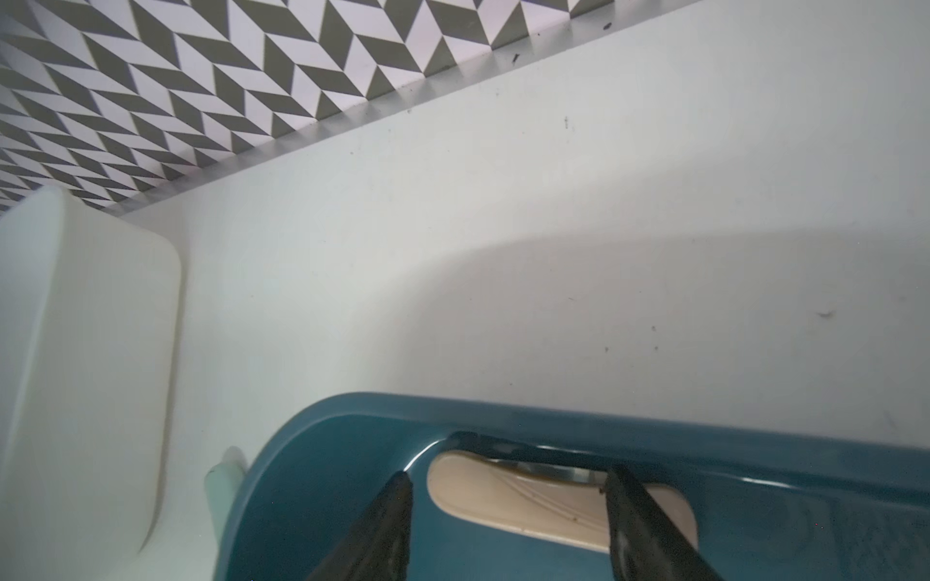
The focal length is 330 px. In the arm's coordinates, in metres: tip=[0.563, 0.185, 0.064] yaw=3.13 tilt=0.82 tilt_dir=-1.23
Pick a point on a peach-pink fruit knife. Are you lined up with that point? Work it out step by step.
Peach-pink fruit knife: pixel (529, 498)
Going straight down, the gripper lands at: (509, 475)
Error right in the picture ≈ 0.006 m
Error up in the picture ≈ -0.006 m
Picture right, in the arm's axes = (cos(yaw), sin(yaw)) = (cos(3.13), sin(3.13)) = (-1.000, 0.012)
Picture up, in the arm's axes = (-sin(yaw), cos(yaw)) = (-0.012, -1.000)
Move = error right × picture right + error up × picture up = 0.006 × (-1.000, 0.012) + (-0.006) × (-0.012, -1.000) = (-0.006, 0.006) m
Goal = tip + move = (0.563, 0.185) + (-0.006, 0.006) = (0.557, 0.191) m
Length of the move = √((-0.006)² + 0.006²) = 0.008 m
Lined up (within 0.02 m)? 0.008 < 0.02, so yes
